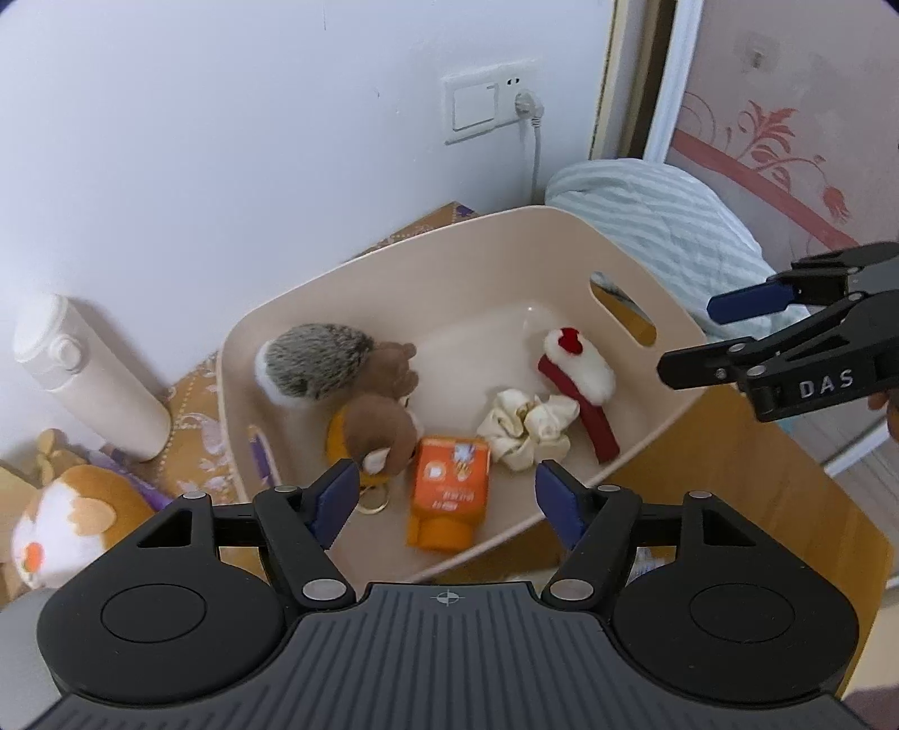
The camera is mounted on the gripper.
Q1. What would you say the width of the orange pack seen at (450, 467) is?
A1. Around 49 mm

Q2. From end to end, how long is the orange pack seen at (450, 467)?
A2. Around 78 mm

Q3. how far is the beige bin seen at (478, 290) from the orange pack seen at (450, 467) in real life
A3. Around 163 mm

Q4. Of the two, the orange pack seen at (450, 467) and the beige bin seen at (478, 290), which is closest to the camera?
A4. The orange pack

